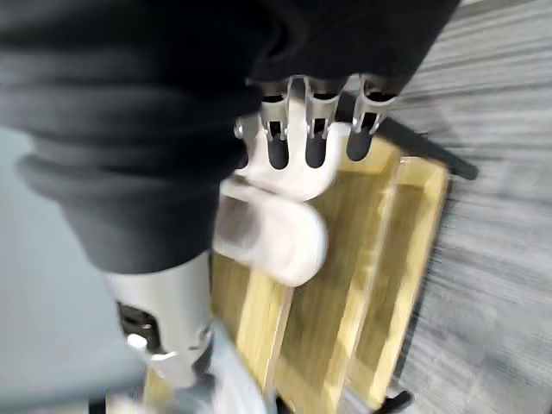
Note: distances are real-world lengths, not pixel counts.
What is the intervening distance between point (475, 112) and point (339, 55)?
2.191 ft

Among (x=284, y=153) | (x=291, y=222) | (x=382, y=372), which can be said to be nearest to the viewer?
(x=284, y=153)

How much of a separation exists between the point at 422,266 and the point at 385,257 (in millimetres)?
68

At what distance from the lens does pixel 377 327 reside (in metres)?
0.584

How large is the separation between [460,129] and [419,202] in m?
0.196

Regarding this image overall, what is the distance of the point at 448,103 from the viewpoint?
1.945 ft

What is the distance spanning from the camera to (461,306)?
1.818 ft

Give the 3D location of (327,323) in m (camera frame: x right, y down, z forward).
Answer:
(0.113, 0.184, 0.476)

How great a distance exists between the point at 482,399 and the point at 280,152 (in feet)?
2.193

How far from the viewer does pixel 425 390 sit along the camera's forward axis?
1.948 ft

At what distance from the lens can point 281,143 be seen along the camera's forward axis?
15.5 cm

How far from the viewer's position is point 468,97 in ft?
1.849

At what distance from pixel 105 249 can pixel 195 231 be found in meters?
0.018

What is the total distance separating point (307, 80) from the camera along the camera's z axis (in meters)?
0.118

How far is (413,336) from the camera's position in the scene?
0.622 m

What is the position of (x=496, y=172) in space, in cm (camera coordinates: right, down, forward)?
(45.4, -9.0, 52.5)

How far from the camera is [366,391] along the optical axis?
1.947ft

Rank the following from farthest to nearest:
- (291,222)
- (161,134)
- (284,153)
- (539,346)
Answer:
(539,346) > (291,222) > (284,153) > (161,134)

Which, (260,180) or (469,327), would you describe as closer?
(260,180)

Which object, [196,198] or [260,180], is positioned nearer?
[196,198]

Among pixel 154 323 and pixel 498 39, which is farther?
pixel 498 39

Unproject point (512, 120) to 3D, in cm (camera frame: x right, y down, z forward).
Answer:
(47.3, -18.7, 50.7)

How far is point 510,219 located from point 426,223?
0.145 metres
